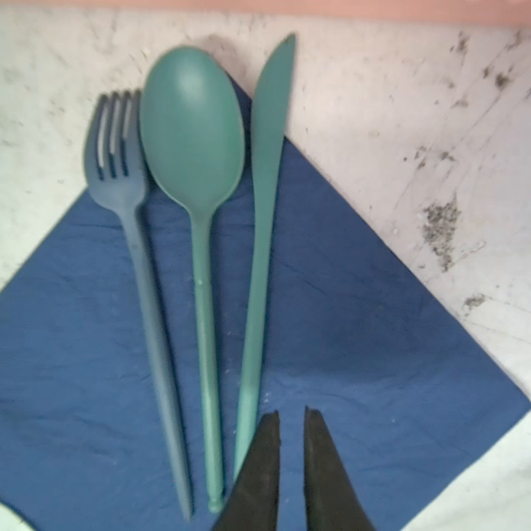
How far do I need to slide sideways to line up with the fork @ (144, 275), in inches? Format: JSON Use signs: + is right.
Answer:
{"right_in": -2}
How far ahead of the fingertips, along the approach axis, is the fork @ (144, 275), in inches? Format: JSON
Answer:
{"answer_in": 2}
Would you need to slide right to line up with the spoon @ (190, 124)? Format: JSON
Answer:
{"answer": false}
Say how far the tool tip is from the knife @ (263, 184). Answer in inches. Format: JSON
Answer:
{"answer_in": 3}
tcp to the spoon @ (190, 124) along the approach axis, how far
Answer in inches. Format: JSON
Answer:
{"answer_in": 2}
